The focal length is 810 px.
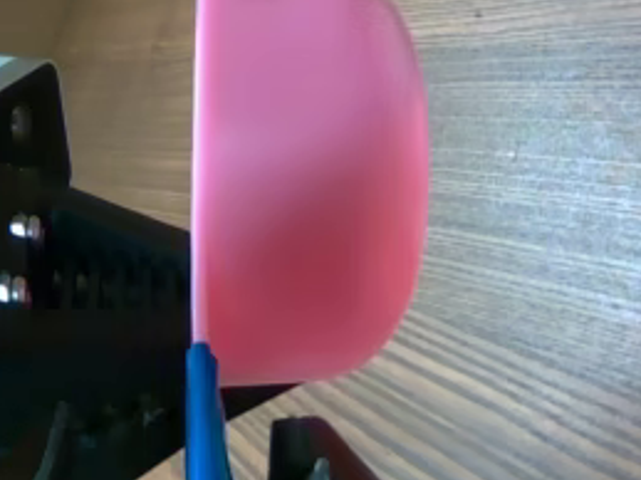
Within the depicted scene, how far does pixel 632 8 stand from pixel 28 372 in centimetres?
26.9

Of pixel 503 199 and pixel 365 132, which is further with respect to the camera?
pixel 503 199

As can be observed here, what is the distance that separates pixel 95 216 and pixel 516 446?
0.19 meters

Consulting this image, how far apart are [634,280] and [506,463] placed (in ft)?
0.25

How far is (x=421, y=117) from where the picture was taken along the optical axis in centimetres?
12.5

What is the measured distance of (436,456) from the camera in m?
0.32

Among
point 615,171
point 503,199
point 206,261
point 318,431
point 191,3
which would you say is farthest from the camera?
point 191,3

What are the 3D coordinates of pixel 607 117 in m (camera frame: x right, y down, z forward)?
(0.101, -0.045, 0.305)

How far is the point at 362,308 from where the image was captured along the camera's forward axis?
12.5 centimetres

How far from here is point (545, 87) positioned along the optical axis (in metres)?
0.33

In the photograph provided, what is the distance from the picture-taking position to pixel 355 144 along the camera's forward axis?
0.12 m

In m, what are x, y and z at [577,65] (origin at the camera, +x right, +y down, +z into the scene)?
(0.096, -0.067, 0.320)

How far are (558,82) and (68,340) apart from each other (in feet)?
0.82

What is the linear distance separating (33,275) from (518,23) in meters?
0.26

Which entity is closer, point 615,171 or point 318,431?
point 318,431

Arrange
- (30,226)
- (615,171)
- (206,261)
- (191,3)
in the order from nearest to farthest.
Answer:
(206,261) < (30,226) < (615,171) < (191,3)

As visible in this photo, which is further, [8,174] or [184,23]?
[184,23]

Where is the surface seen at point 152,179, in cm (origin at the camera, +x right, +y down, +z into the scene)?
(-11.7, -4.2, 54.6)

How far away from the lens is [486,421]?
30.7 cm

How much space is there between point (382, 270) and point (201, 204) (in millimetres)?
29

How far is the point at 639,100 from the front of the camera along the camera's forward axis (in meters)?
0.30

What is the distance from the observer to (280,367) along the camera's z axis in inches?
5.01

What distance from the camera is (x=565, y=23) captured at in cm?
33.0
